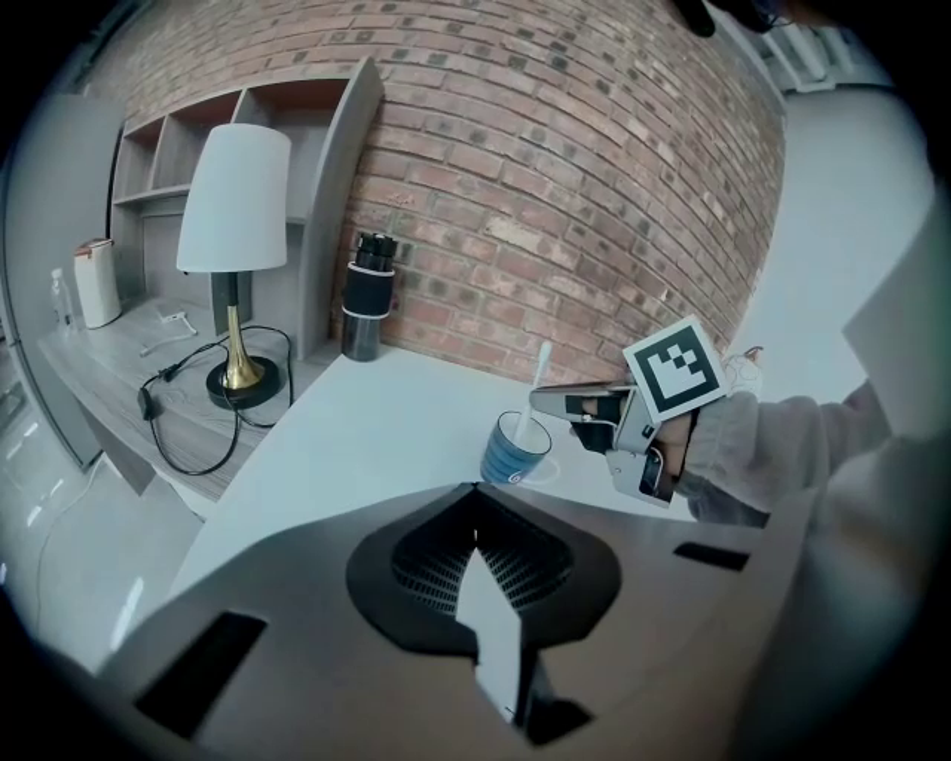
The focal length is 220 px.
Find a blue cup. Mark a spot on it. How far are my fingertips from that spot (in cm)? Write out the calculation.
Where the fingertips would meet: pixel (490, 481), depth ≈ 11.0 cm
Blue cup: pixel (507, 464), depth ≈ 25.5 cm
Ahead = object depth − fingertip depth = 25.5 − 11.0 = 14.5 cm
Right of the fingertips ≈ 3.1 cm
Down from the fingertips ≈ 4.9 cm
Distance = √(ahead² + right² + down²) = √(14.5² + 3.1² + 4.9²) = 15.6 cm
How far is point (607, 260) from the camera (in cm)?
46.4
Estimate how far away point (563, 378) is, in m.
0.628
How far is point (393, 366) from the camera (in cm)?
46.9
